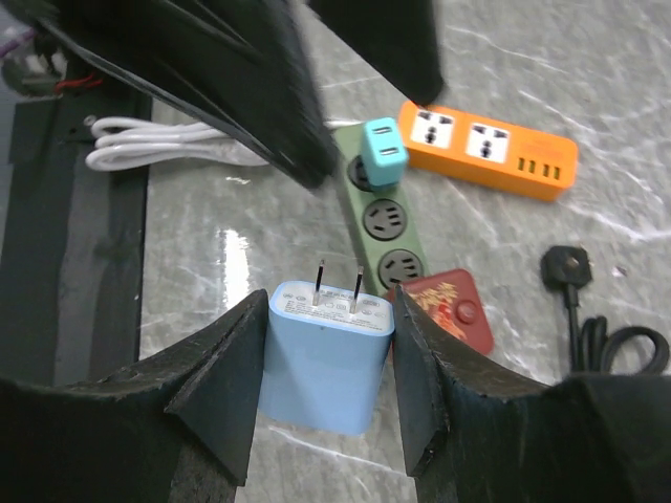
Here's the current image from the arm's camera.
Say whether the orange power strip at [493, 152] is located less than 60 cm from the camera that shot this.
yes
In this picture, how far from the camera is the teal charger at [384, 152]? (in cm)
30.5 cm
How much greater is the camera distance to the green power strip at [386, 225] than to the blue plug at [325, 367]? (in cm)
20.6 cm
